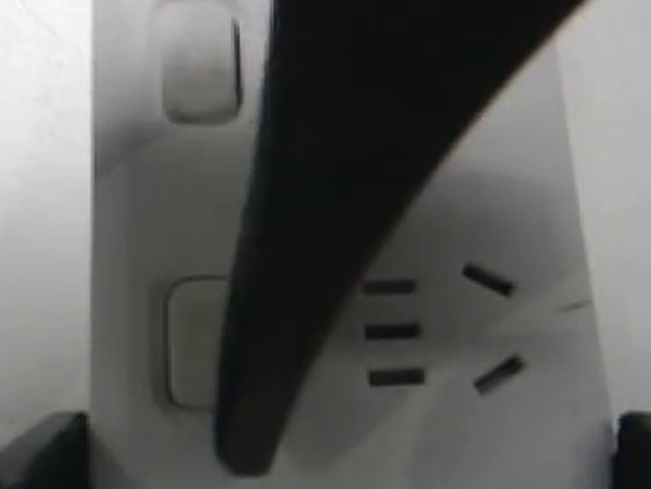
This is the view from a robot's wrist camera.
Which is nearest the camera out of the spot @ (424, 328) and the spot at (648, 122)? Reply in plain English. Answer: The spot @ (424, 328) is closer.
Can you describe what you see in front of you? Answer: I see a close-up of a pale panel with switches and a set of socket slots, with a long dark object partly blocking the view.
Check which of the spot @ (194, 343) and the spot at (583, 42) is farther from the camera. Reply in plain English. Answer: I'd go with the spot at (583, 42).
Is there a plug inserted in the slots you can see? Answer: No, there is no plug in the visible slots.
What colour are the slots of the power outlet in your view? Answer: The slots of the outlet are black.
